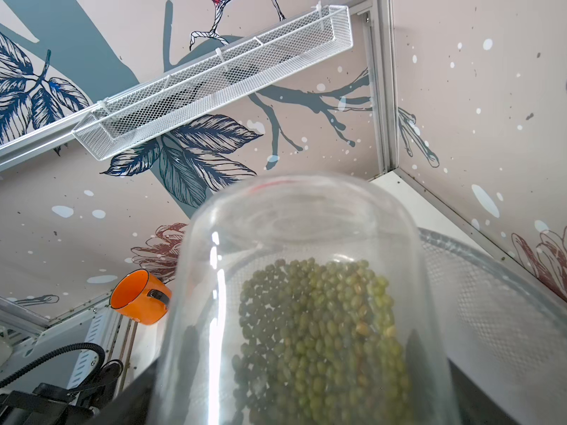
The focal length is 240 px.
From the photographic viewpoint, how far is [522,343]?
0.405 feet

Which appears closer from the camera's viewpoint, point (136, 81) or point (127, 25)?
point (127, 25)

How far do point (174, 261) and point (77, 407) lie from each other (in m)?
0.316

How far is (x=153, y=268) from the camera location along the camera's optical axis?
2.235 ft

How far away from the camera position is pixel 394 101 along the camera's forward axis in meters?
0.541

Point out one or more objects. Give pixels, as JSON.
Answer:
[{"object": "clear jar", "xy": [291, 280]}]

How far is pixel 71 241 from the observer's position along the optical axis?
0.587 meters

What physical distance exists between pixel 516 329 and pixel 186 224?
0.632 meters

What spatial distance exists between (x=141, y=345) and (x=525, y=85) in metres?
0.771

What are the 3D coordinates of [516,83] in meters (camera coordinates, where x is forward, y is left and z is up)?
(0.286, -0.304, 0.157)

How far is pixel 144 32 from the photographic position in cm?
41.3

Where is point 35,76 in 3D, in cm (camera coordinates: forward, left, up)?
(41.4, 39.8, 20.5)

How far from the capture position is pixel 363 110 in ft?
1.878

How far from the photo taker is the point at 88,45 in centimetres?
40.8

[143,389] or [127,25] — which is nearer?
[143,389]

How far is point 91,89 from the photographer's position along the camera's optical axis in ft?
1.439

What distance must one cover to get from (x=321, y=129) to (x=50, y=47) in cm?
49.3
